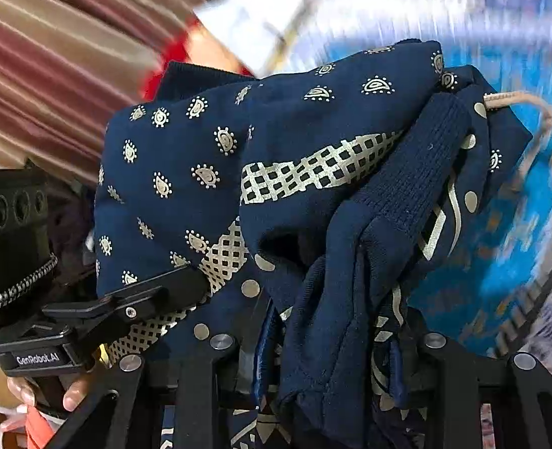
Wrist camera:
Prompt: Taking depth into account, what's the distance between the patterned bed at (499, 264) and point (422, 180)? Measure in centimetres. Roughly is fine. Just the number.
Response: 11

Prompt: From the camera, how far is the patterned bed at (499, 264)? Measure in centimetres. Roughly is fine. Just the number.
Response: 15

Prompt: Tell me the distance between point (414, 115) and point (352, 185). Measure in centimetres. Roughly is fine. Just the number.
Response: 4

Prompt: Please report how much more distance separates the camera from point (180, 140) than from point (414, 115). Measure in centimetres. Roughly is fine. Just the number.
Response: 3

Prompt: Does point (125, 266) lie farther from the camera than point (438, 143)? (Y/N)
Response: Y

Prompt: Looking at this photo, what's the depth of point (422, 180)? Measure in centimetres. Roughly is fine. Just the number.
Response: 9

